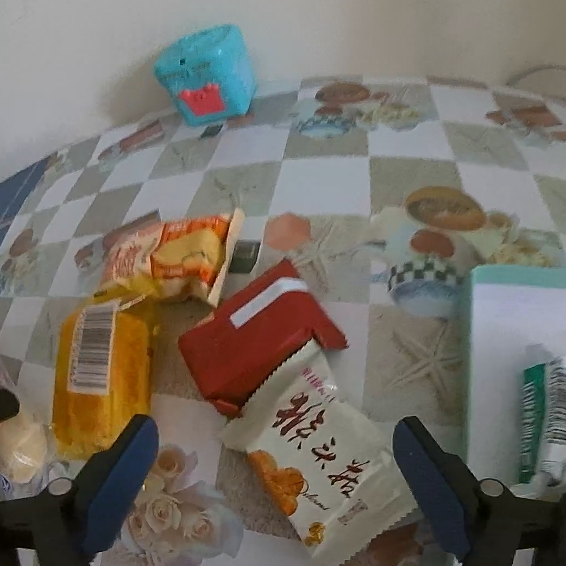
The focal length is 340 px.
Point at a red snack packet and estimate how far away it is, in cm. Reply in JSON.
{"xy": [232, 353], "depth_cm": 15.0}
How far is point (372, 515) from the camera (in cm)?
12.0
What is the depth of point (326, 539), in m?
0.118
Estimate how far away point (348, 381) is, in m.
0.157
